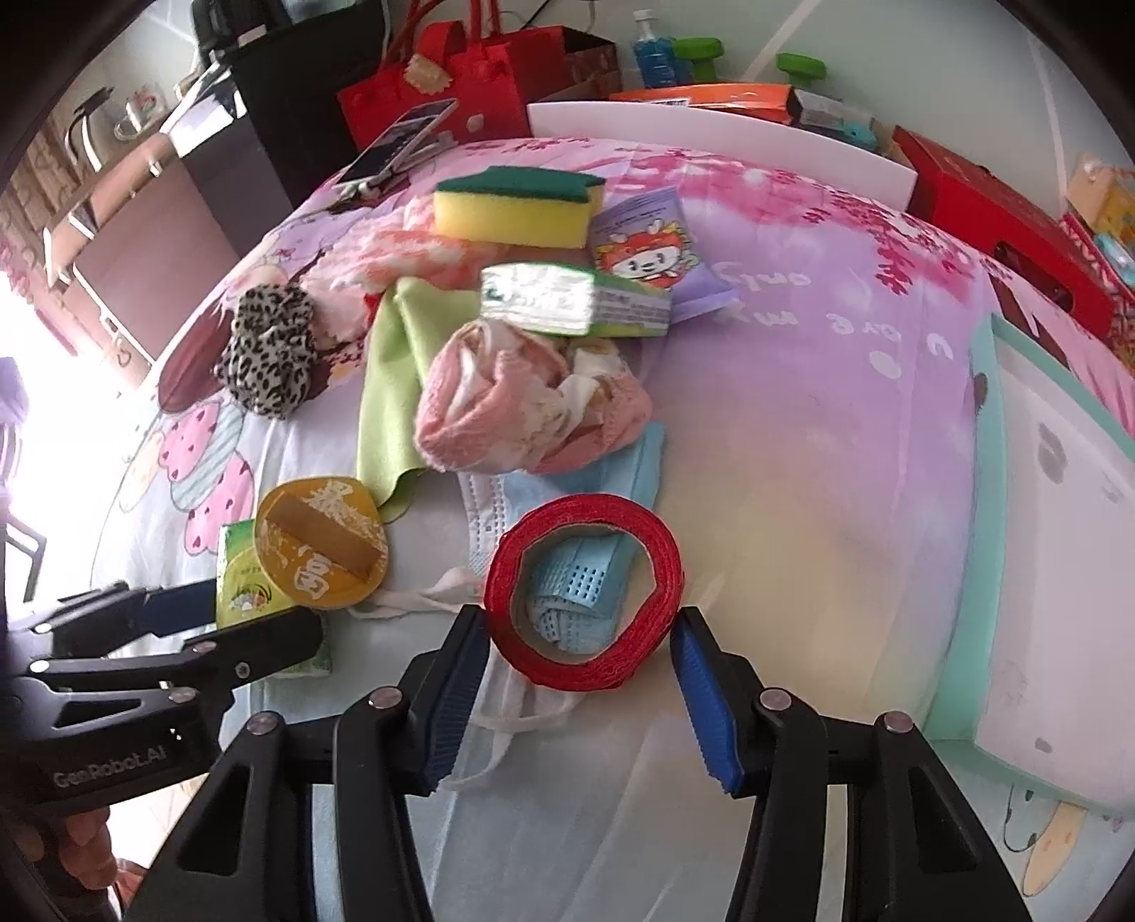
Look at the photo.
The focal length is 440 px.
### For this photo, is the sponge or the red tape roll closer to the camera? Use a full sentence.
Of the sponge and the red tape roll, the lower depth value goes to the red tape roll.

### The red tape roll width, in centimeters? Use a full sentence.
A gripper closing on the red tape roll needs an opening of about 5.0 cm.

